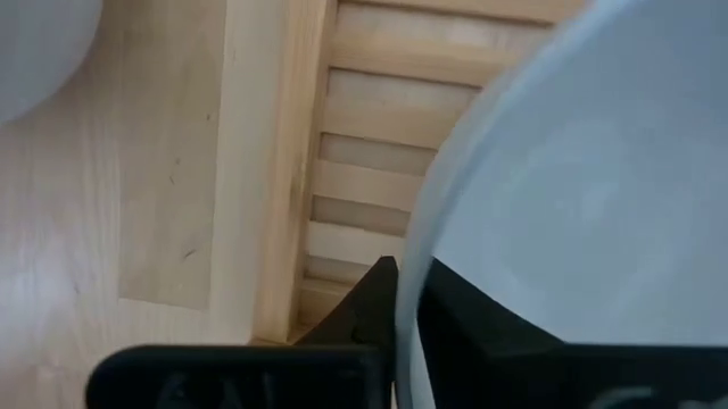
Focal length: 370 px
pixel (6, 291) depth estimate: 18.9 cm
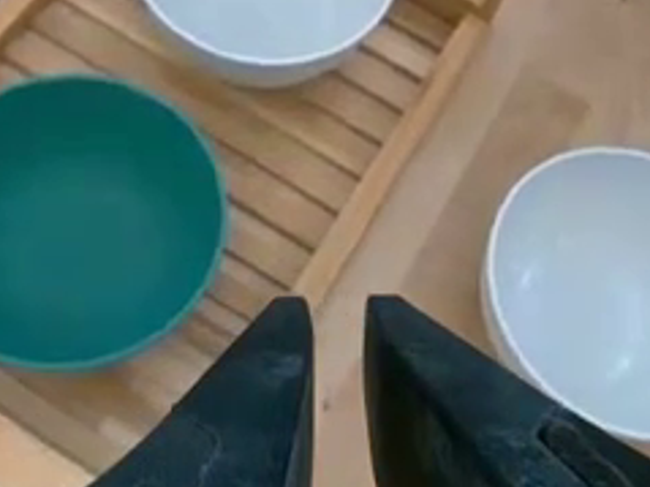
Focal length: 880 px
pixel (395, 259) depth estimate: 50.7 cm
